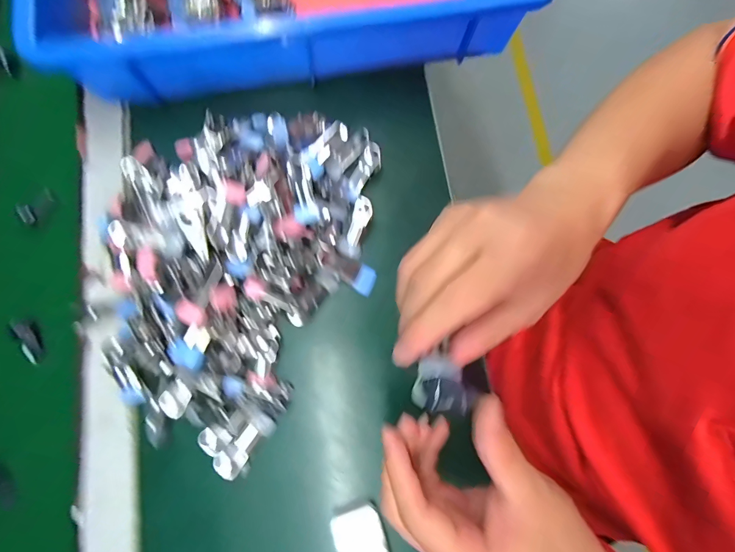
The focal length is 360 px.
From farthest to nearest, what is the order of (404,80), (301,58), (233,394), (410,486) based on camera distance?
(404,80) > (301,58) > (233,394) > (410,486)

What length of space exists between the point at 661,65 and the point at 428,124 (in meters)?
0.191

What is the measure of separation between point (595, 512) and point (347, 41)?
1.716 ft

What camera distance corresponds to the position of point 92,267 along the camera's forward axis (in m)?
0.327

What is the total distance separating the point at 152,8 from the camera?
340mm

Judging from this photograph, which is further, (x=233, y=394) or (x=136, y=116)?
(x=136, y=116)

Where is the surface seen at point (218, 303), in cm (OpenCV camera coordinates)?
(-11.4, 2.0, 27.9)

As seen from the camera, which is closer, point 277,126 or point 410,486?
point 410,486

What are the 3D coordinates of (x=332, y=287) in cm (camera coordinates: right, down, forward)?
(-3.1, 1.0, 32.5)

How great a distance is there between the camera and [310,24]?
0.296m

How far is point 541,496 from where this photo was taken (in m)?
0.194

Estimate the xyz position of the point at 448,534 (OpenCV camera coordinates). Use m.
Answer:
(0.042, 0.133, 0.188)

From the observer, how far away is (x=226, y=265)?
293 millimetres

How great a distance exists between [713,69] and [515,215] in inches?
8.35

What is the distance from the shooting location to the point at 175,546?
341mm

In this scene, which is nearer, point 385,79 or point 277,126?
point 277,126

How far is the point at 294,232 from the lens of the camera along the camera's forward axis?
330mm

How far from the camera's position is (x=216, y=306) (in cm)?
27.7

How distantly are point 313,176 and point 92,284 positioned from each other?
0.717 ft

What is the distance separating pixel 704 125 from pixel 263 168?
1.088ft

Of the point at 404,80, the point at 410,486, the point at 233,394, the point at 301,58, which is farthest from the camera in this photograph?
the point at 404,80

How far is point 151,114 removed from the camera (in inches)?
14.00

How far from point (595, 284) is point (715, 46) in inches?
7.59
